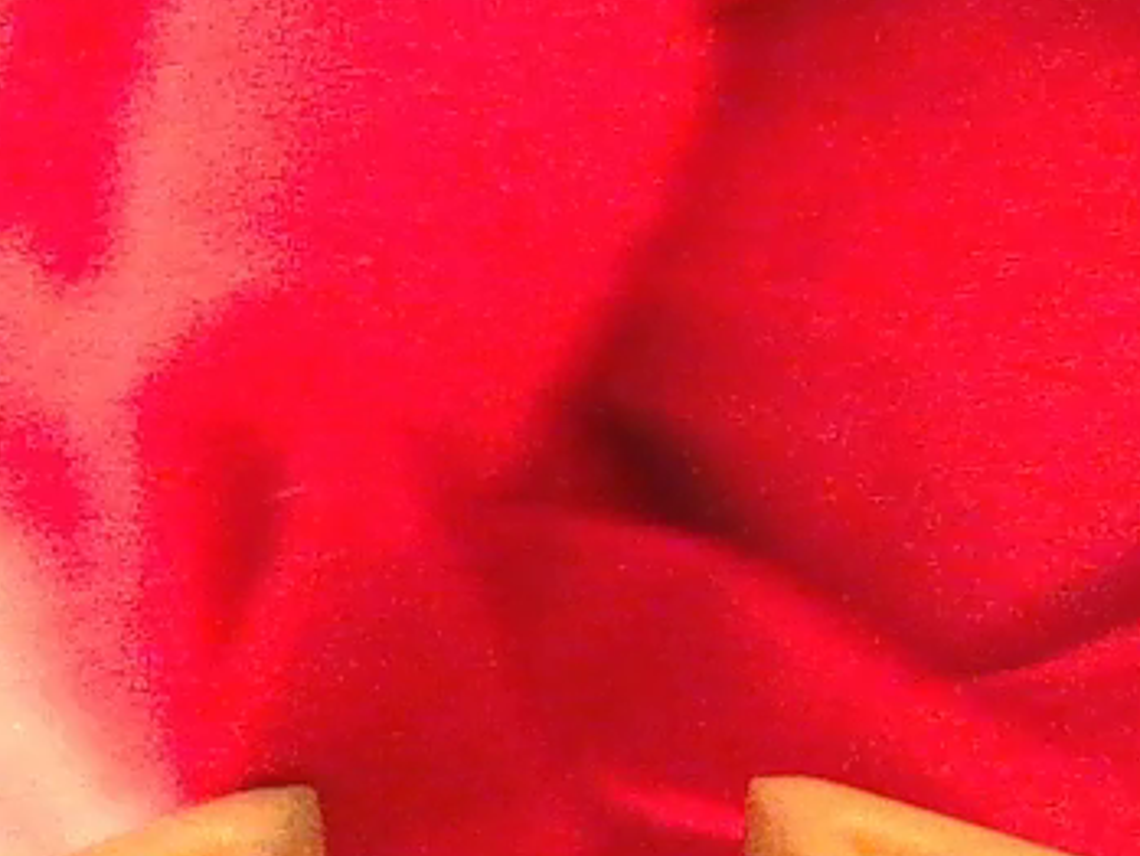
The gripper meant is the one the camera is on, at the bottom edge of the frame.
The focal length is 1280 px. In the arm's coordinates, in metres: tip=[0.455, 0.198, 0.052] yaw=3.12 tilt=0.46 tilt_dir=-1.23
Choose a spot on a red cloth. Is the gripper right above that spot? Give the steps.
Red cloth: at (896, 142)
Going straight down, the gripper lands at: (555, 792)
Gap right in the picture ≈ 0.030 m
Gap up in the picture ≈ 0.055 m
Picture right, in the arm's axes = (cos(yaw), sin(yaw)) = (cos(3.12), sin(3.12)) = (-1.000, 0.022)
Picture up, in the arm's axes = (-sin(yaw), cos(yaw)) = (-0.022, -1.000)
Move = gap right × picture right + gap up × picture up = 0.030 × (-1.000, 0.022) + 0.055 × (-0.022, -1.000) = (-0.031, -0.054) m
Goal = tip + move = (0.455, 0.198) + (-0.031, -0.054) = (0.424, 0.144) m
Distance to move = √((-0.031)² + (-0.054)²) = 0.062 m
Lined up (within 0.02 m)? 0.062 ≥ 0.02, so no
